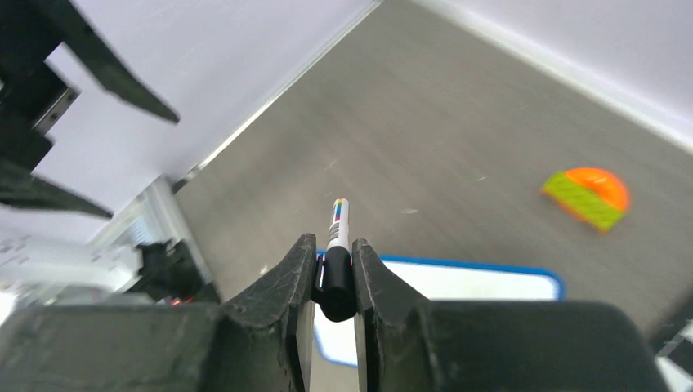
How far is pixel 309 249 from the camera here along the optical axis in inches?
4.85

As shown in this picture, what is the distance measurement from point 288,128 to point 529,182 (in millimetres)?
485

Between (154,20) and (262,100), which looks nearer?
(154,20)

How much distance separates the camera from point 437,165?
1.993 feet

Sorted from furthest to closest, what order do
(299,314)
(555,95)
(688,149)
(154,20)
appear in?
(154,20) → (555,95) → (688,149) → (299,314)

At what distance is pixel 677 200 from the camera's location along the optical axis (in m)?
0.46

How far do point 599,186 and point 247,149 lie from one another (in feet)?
2.16

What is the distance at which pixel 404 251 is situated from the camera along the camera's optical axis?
57.6 centimetres

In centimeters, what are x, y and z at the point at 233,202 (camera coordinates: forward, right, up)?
(75.8, -23.3, -0.4)

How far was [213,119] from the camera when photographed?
0.85m

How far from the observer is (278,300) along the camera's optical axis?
3.19 inches

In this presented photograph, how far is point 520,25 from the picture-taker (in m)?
0.61

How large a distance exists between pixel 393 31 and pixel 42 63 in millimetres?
660

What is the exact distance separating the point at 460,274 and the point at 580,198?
0.814ft

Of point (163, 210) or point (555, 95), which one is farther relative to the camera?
point (163, 210)

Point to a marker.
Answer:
[337, 220]

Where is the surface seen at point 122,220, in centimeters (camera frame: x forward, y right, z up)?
(87.0, -54.4, -4.9)

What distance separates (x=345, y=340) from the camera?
0.50 m
